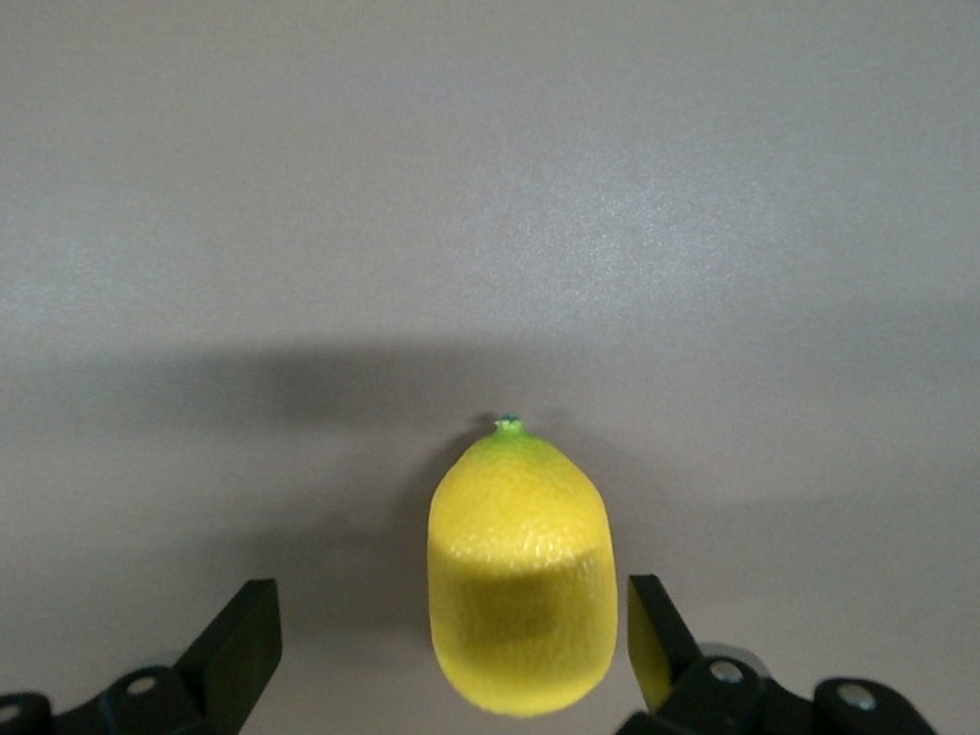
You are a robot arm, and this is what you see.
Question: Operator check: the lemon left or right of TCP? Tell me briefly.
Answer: The lemon? right.

